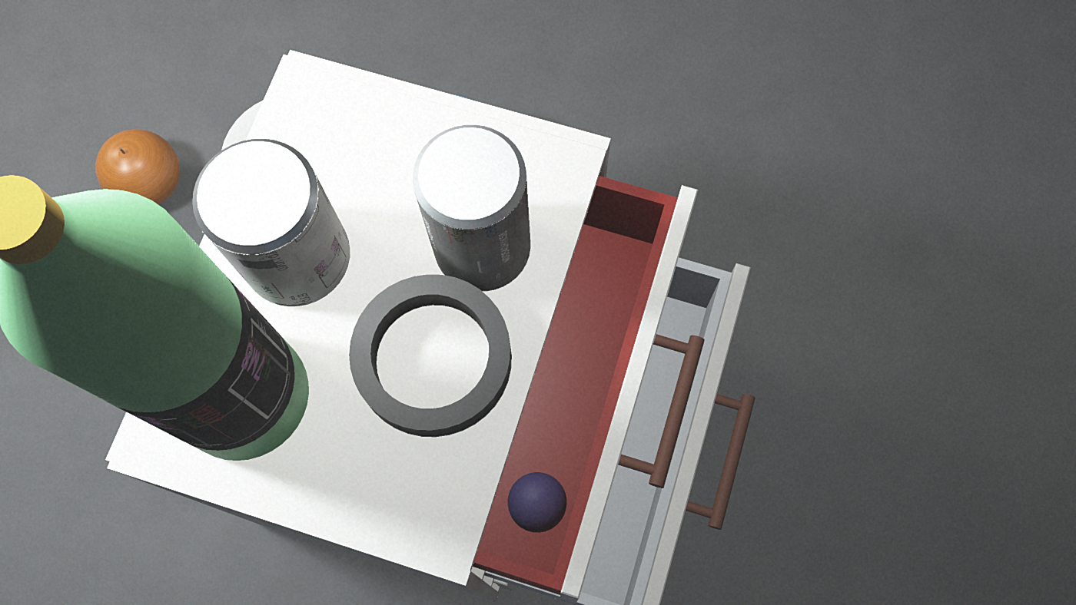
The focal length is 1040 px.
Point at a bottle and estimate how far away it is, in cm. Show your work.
Location: (144, 319)
Edge pixels: (99, 397), (185, 231)
Apparent size = sqrt((185 - 99)**2 + (397 - 231)**2) = 187 px
True size ~ 8.8 cm
Distance = focal length * true size / apparent size = 1040 * 8.8 / 187 = 48.9 cm
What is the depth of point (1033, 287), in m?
1.071
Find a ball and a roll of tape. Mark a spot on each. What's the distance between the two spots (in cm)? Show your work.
Ball: at (537, 502), depth ~ 73.0 cm
Roll of tape: at (405, 302), depth ~ 68.3 cm
Difference across the image ~ 16.5 cm
Depth difference = 73.0 - 68.3 = 4.7 cm
Straight-line distance = sqrt(difference across the image**2 + depth difference**2) = sqrt(16.5**2 + 4.7**2) = 17.2 cm
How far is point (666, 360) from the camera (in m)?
0.922
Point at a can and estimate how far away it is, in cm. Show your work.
Location: (475, 204)
Edge pixels: (420, 211), (528, 205)
Apparent size = sqrt((528 - 420)**2 + (211 - 205)**2) = 108 px
True size ~ 6.3 cm
Distance = focal length * true size / apparent size = 1040 * 6.3 / 108 = 60.7 cm
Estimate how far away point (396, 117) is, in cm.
74.6
